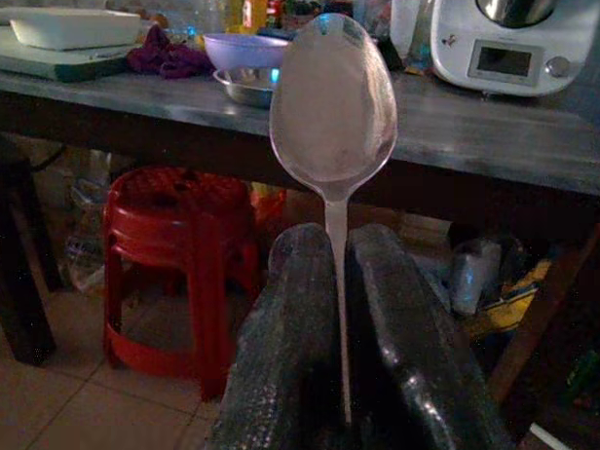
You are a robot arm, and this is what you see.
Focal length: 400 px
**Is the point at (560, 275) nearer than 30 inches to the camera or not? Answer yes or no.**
Yes

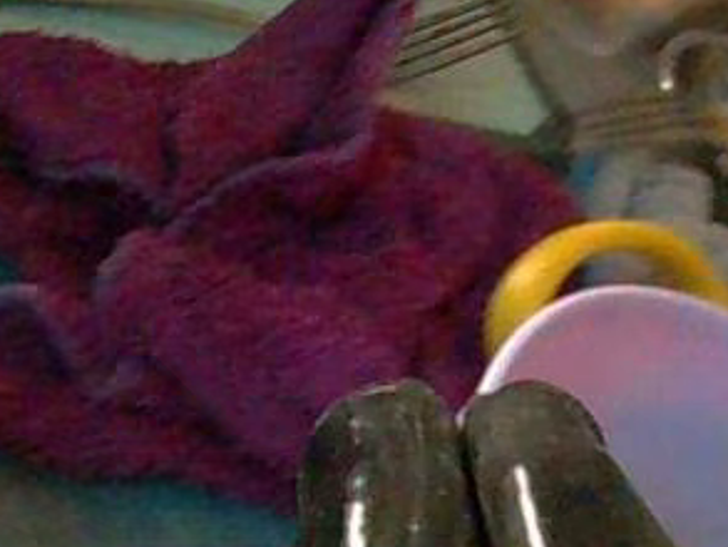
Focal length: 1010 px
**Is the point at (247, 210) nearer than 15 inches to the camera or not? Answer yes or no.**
Yes

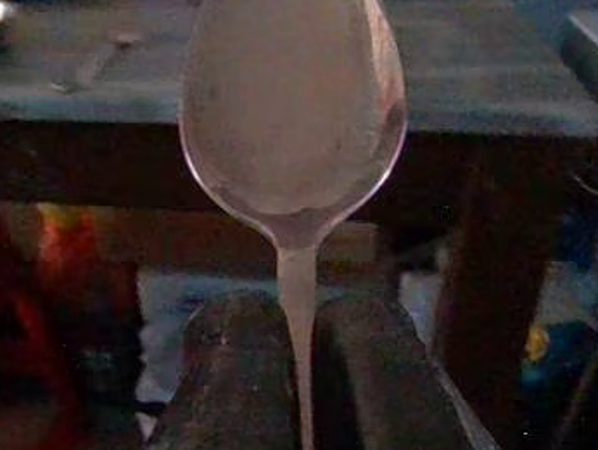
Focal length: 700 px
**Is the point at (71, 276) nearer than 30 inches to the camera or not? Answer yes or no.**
No

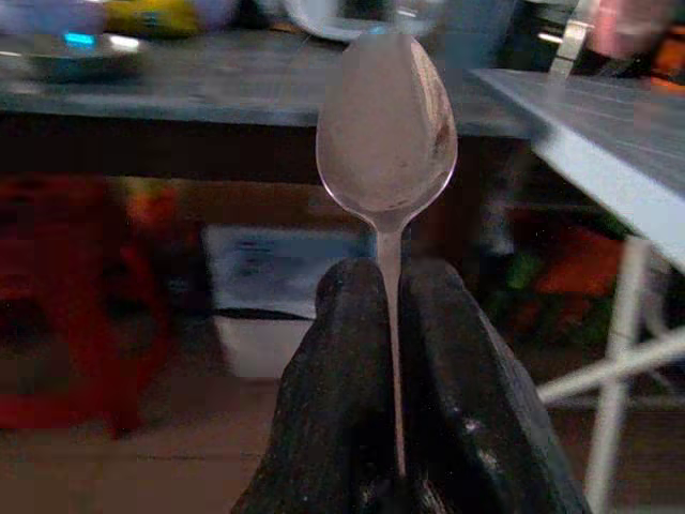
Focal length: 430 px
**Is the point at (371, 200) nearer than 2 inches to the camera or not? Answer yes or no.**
No

